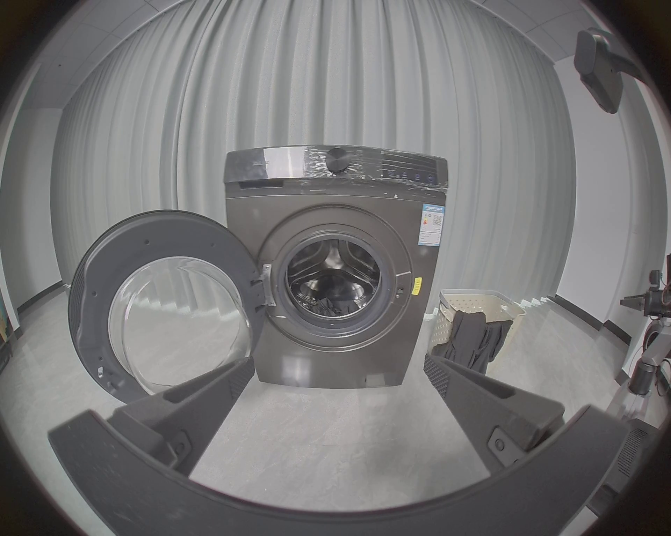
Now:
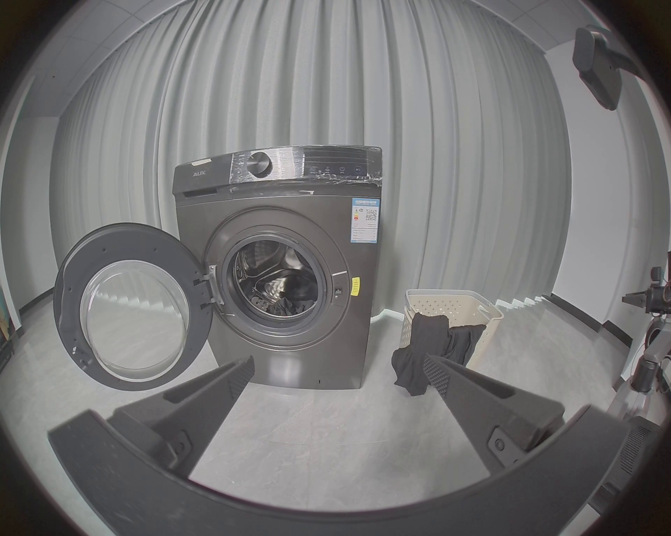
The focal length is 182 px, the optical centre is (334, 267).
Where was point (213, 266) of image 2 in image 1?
[268, 265]
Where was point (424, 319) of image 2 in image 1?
[466, 315]
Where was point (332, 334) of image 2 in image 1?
[388, 332]
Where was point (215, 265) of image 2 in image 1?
[271, 263]
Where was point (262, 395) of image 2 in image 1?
[305, 398]
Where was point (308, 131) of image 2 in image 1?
[345, 132]
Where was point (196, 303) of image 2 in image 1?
[251, 305]
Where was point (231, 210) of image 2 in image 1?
[299, 206]
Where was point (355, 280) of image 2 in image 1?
[418, 280]
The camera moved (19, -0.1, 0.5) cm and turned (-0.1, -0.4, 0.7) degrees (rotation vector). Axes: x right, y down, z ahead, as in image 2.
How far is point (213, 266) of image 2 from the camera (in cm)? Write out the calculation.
In image 1: (268, 265)
Lens distortion: too large to triangulate
Estimated depth ≈ 50.2 cm
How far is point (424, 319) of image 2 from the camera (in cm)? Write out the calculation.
In image 1: (466, 315)
Lens distortion: too large to triangulate
Estimated depth ≈ 55.8 cm
